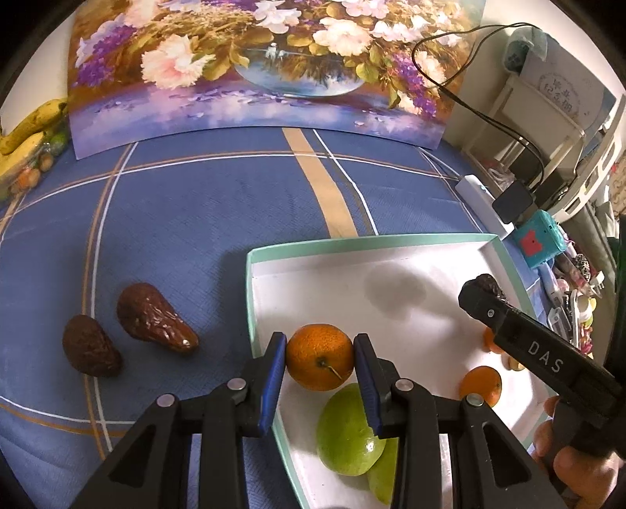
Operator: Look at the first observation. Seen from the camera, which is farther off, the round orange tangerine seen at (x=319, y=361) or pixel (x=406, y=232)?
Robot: pixel (x=406, y=232)
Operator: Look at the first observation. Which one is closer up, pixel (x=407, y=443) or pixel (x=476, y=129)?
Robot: pixel (x=407, y=443)
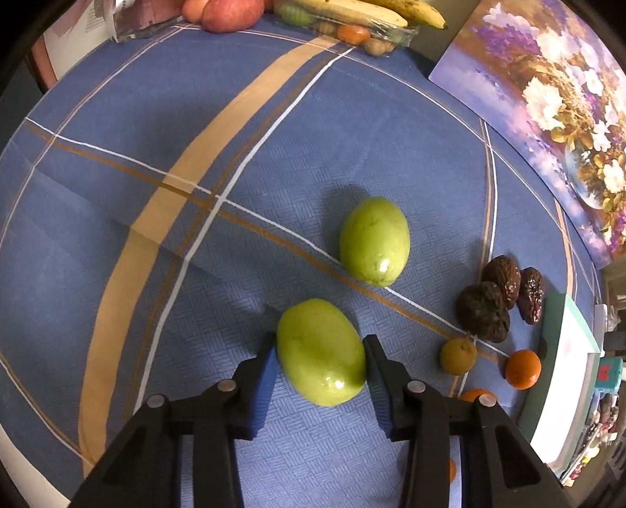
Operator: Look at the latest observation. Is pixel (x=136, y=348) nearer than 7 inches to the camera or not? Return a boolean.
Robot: true
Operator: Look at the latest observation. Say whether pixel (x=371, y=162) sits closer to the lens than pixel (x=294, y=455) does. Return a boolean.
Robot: false
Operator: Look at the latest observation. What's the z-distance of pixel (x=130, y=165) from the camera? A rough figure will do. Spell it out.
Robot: five inches
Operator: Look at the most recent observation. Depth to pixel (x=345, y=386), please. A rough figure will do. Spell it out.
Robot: four inches
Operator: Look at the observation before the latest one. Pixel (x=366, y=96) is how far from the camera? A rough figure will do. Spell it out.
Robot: ten inches
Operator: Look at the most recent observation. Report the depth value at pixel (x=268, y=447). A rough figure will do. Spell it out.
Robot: four inches
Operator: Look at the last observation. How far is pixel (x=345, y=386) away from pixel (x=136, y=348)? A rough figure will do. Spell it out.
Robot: four inches
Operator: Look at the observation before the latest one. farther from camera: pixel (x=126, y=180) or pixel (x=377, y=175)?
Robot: pixel (x=377, y=175)
